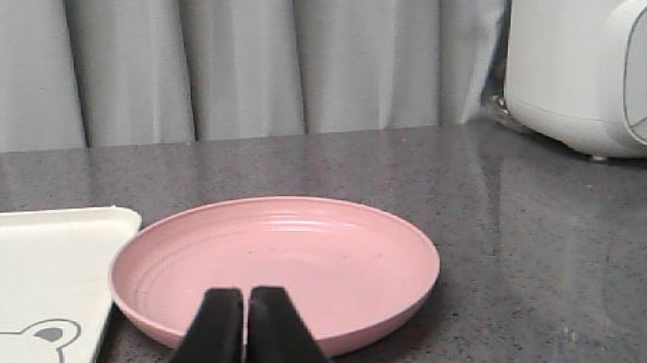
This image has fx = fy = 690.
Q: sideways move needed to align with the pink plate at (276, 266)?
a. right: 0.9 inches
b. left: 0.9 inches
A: a. right: 0.9 inches
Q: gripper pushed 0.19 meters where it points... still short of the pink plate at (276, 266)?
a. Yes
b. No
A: a. Yes
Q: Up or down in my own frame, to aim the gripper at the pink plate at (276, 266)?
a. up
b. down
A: b. down
